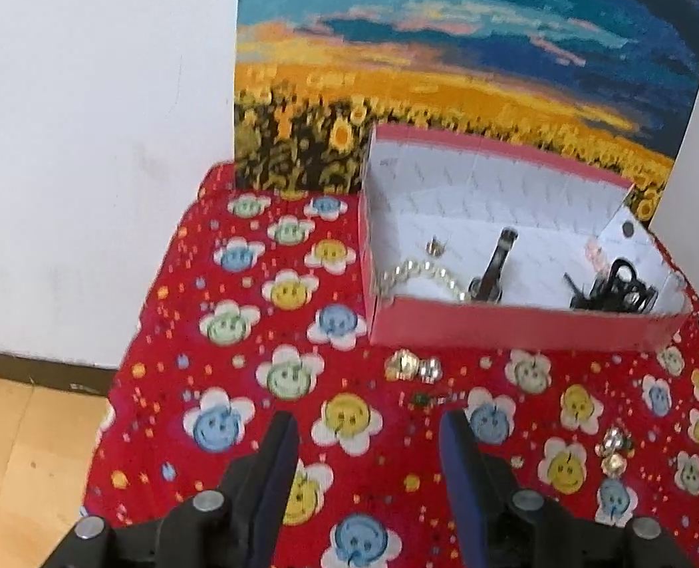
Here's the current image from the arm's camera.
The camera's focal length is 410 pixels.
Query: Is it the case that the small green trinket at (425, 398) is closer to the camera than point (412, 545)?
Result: No
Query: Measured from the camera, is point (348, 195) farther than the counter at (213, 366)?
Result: Yes
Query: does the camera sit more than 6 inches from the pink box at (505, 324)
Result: Yes
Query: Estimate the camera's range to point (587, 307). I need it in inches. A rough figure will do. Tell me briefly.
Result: 12 inches.
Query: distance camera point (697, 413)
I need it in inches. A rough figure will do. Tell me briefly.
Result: Somewhere near 9 inches.
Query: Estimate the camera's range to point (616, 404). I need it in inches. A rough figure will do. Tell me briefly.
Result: Maybe 10 inches.
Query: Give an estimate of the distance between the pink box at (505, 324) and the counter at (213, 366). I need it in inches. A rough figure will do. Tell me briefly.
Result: Somewhere around 7 inches.
